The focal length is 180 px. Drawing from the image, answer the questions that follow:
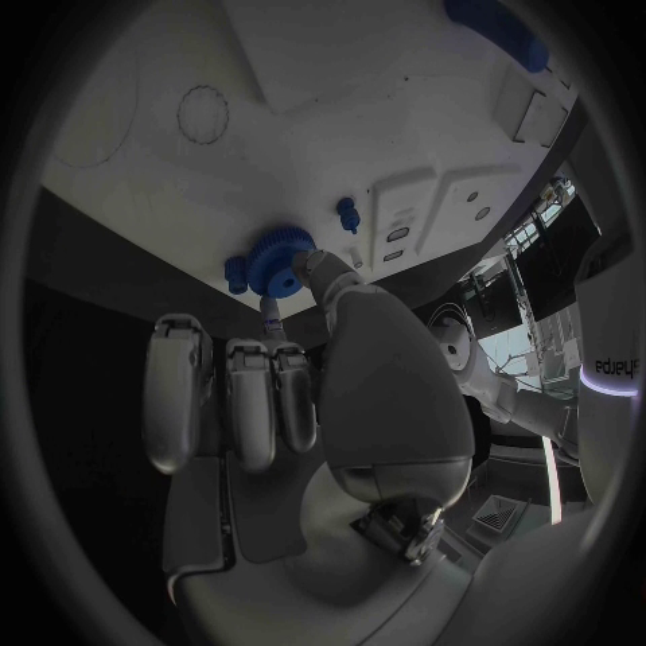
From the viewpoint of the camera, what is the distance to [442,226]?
6.45 inches

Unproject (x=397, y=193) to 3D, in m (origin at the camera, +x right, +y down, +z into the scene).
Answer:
(0.059, -0.077, 0.114)

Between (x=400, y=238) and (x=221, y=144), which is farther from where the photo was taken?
(x=400, y=238)

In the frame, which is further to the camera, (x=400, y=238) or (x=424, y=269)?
(x=424, y=269)

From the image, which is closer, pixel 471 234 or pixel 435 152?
pixel 435 152

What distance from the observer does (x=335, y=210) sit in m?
0.127

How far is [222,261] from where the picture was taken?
136mm

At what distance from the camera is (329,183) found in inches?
4.12

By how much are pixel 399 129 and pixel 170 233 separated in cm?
15.2

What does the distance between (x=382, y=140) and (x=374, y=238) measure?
0.274 feet

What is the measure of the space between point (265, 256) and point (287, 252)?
0.053 ft

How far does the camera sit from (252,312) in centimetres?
24.6

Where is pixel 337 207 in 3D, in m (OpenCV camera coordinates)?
(0.014, -0.068, 0.125)

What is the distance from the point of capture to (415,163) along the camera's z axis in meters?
0.099

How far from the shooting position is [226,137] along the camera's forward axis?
2.43 inches

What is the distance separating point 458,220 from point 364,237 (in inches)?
4.65

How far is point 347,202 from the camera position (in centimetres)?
11.9
